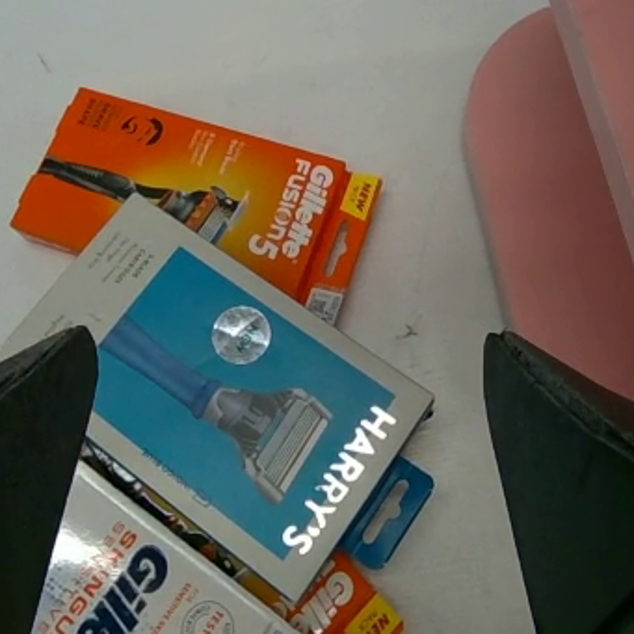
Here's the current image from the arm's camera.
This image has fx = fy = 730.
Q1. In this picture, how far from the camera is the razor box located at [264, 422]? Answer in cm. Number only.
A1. 34.1

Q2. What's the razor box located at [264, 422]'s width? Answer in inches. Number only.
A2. 4.3

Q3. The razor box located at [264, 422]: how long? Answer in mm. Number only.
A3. 187

